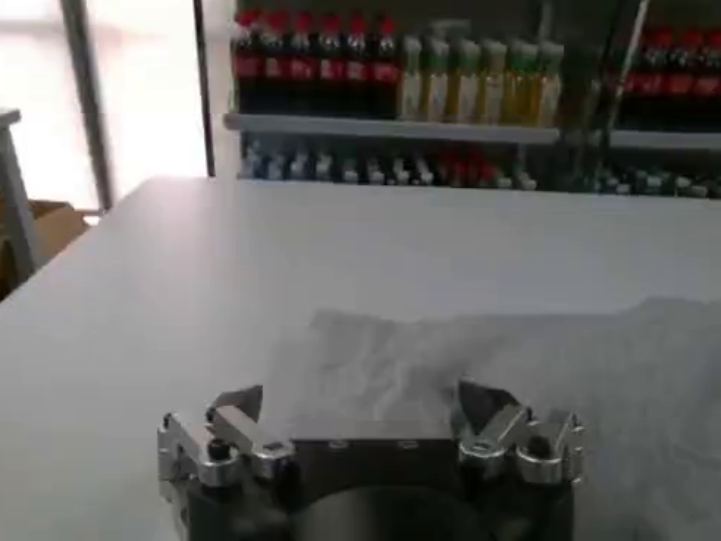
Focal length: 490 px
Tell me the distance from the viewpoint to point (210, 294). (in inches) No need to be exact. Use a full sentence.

Point (210, 294) appears at a camera distance of 14 in.

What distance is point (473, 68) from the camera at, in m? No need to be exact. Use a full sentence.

From where the picture was taken, point (473, 68) is about 1.25 m away.

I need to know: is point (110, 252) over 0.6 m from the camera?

no

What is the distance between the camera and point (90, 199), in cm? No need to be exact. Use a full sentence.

The range from the camera to point (90, 199) is 203 cm.

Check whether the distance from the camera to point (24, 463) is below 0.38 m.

yes

